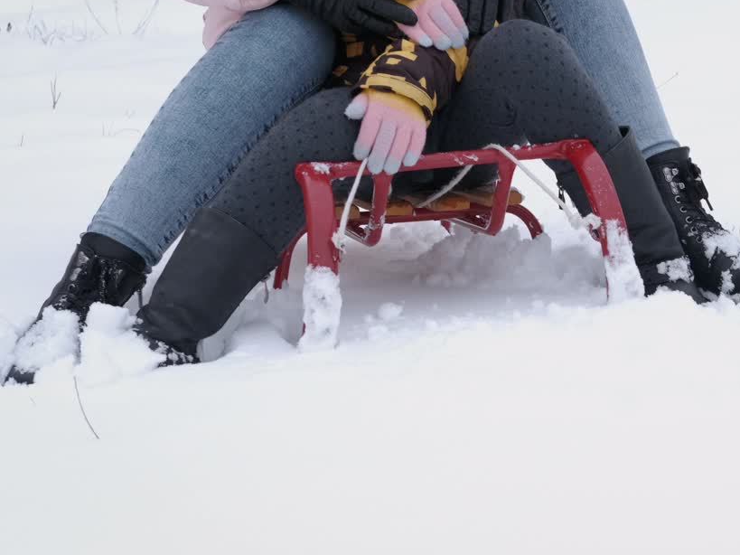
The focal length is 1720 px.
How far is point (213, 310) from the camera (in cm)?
203.0
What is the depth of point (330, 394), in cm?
186.1
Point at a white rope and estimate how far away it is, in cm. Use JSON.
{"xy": [451, 185], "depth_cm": 229.5}
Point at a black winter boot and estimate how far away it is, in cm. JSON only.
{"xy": [641, 218], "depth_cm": 219.8}
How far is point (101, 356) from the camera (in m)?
1.963
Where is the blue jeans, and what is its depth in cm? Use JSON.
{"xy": [305, 61], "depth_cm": 224.8}
